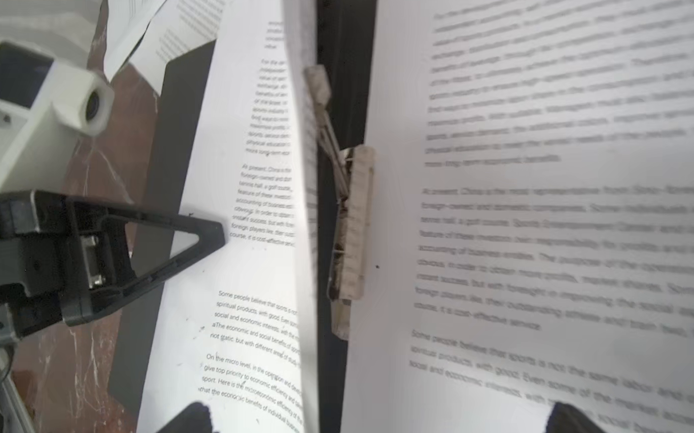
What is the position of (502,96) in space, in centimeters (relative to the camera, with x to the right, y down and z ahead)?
(7.0, -5.0, 14.8)

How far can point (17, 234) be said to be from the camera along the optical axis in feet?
0.568

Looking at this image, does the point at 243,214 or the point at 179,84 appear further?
the point at 179,84

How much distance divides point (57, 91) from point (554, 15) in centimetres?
25.6

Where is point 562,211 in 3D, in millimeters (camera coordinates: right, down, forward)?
(86, -2, 128)

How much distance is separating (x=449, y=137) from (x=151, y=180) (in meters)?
0.303

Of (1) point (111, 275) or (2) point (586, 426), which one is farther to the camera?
(1) point (111, 275)

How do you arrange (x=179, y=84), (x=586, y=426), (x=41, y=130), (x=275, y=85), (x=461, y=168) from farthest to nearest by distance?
1. (x=179, y=84)
2. (x=275, y=85)
3. (x=41, y=130)
4. (x=461, y=168)
5. (x=586, y=426)

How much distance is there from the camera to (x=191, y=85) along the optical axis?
33.1 centimetres

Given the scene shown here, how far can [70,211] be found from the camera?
0.648 feet

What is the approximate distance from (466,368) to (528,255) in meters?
0.052

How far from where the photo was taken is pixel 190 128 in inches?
12.54

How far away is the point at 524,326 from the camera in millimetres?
130

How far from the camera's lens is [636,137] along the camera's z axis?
11.6 cm

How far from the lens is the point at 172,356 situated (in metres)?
0.267

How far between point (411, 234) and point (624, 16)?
118mm

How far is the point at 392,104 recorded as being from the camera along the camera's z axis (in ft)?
0.598

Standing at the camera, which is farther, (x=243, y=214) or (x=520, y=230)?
(x=243, y=214)

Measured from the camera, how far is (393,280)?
169 millimetres

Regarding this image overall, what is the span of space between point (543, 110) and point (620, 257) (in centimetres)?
6.2

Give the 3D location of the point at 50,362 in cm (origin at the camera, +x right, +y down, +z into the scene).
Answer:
(-35.9, 16.8, 44.5)

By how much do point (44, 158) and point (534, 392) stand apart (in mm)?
275

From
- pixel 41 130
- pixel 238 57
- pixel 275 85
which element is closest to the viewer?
pixel 41 130
